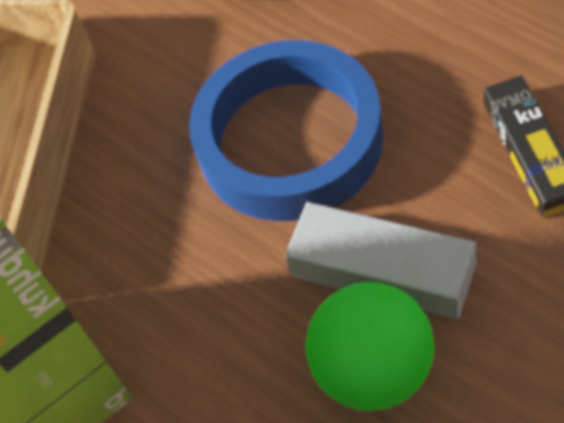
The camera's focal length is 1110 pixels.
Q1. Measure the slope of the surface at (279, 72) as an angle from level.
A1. 90°.

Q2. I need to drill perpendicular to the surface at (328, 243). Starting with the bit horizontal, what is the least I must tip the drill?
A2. 90°.

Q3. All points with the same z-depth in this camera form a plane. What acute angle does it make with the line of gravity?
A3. 57°.

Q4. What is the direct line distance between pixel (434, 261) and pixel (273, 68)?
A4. 6 inches.

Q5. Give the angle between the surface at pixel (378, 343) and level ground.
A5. 25°.

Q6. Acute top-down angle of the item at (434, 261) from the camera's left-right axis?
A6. 21°.

